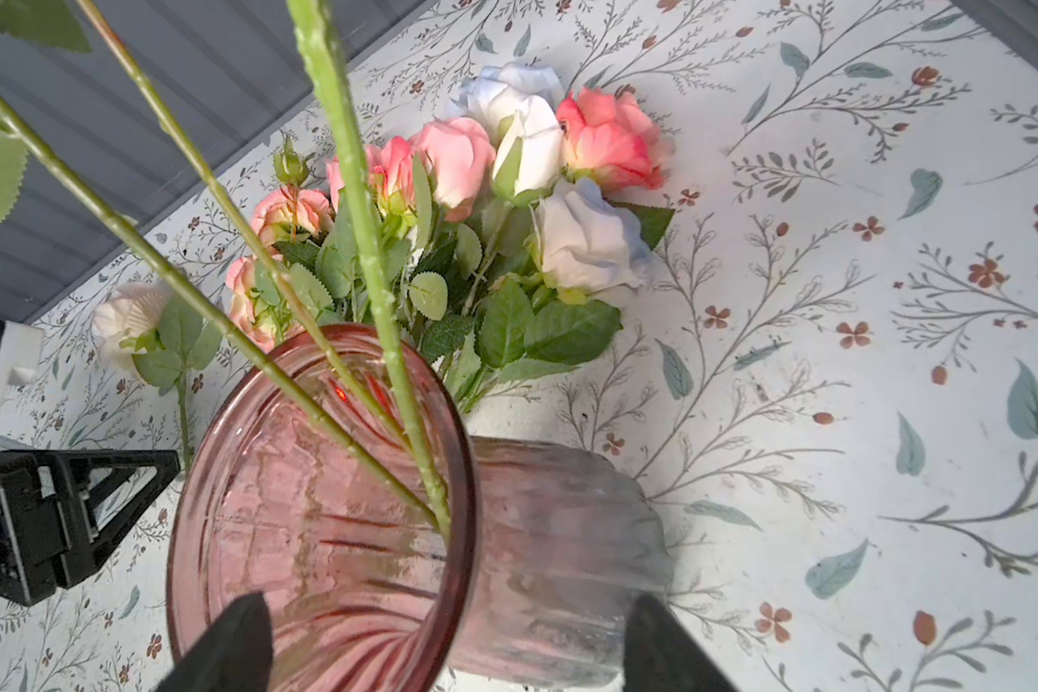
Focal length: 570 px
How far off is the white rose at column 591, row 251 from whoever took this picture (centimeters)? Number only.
31.2

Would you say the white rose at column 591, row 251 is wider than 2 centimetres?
yes

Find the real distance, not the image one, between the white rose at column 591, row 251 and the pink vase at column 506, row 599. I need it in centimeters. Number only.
18.2

